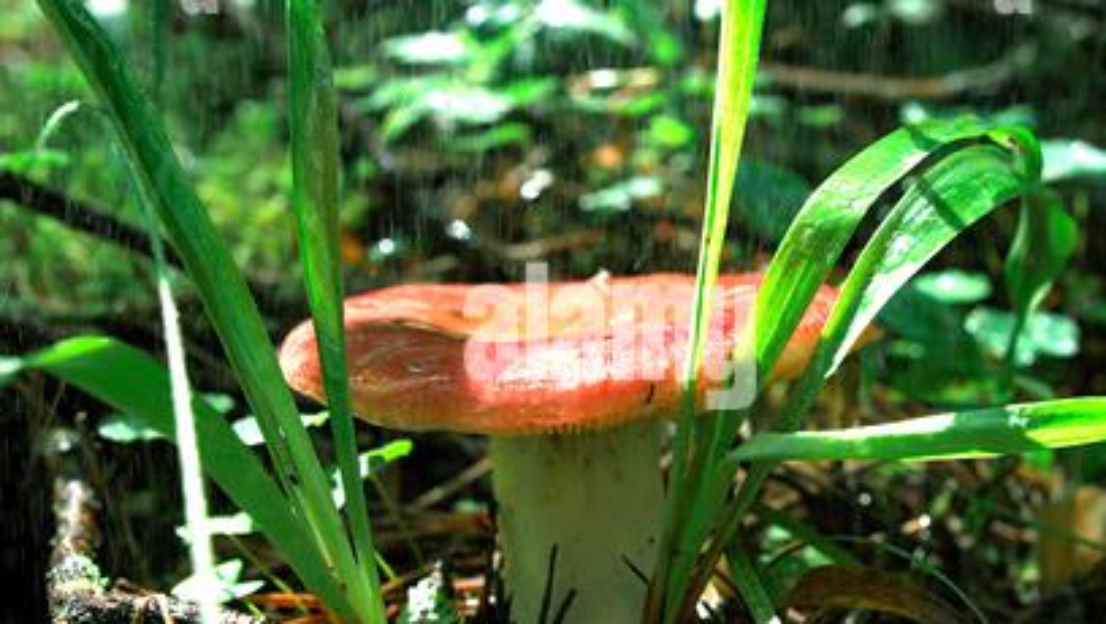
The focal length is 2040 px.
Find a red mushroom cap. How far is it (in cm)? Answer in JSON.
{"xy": [535, 351], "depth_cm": 34.2}
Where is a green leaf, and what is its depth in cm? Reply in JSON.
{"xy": [215, 440], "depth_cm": 30.9}
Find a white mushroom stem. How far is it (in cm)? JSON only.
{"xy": [584, 530], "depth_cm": 37.9}
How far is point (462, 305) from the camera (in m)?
0.408
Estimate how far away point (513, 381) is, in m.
0.332
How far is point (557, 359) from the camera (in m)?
0.337
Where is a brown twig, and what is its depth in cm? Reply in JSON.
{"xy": [147, 614], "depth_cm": 33.7}
